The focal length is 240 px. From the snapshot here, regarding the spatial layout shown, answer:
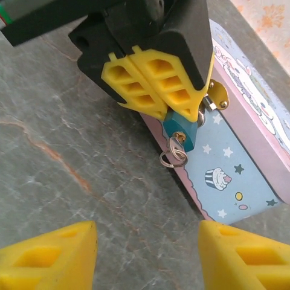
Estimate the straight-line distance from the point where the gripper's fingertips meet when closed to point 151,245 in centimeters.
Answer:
10.3

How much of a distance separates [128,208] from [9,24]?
5.72 inches

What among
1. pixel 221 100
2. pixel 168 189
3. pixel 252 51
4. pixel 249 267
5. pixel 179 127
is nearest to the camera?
pixel 249 267

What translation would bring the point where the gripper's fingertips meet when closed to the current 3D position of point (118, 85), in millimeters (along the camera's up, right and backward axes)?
(65, -15, -27)

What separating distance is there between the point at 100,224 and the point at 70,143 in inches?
2.71

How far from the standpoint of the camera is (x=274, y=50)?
52.5 cm

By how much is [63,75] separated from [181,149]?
146mm

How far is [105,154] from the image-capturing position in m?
0.205

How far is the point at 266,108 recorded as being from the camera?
0.185 meters

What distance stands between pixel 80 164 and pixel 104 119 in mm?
52

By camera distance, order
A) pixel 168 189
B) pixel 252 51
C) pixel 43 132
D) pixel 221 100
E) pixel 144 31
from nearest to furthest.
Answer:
pixel 144 31, pixel 221 100, pixel 43 132, pixel 168 189, pixel 252 51

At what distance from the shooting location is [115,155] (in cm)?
20.9

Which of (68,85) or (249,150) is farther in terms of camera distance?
(68,85)

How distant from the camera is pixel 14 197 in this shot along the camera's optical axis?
158 millimetres

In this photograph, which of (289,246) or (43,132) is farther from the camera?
(43,132)

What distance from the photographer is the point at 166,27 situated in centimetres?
8.8

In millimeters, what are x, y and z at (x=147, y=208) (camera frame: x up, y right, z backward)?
(-53, 2, -200)

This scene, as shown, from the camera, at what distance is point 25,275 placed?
59mm

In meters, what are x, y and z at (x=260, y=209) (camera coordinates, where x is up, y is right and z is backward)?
(-0.045, 0.080, -0.162)

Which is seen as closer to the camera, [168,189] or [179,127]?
[179,127]

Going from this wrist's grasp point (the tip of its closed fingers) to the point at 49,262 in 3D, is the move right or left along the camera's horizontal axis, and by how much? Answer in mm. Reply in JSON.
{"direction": "left", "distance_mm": 31}

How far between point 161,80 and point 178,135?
37mm

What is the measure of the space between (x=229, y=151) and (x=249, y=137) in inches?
0.67

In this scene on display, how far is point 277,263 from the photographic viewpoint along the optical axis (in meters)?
0.064

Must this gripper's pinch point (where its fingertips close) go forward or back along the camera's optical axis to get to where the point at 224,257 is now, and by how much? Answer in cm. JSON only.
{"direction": "back", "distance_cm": 2.8}

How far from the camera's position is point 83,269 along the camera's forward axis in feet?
0.252

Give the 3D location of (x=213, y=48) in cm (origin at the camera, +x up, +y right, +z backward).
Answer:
(7.4, 5.3, -18.0)
